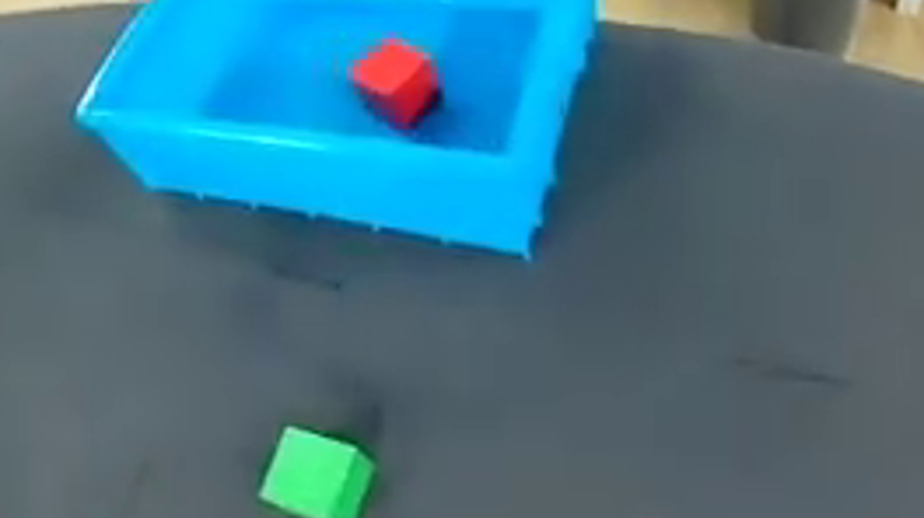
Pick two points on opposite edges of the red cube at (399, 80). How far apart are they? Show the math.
Actual size ≈ 4.1 cm
Opposite edges: (371, 52), (430, 111)
Size in the image = √((430 − 371)² + (111 − 52)²) = 83 px
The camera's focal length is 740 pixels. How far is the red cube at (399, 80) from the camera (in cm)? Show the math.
Depth = focal length × actual size ÷ size in the image = 740 × 4.1 ÷ 83 = 36.6 cm
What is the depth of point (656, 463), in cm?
26.6
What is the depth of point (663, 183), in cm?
31.6
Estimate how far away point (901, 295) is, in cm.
26.6
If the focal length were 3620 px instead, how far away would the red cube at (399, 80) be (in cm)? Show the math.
Depth = focal length × actual size ÷ size in the image = 3620 × 4.1 ÷ 83 = 178.8 cm
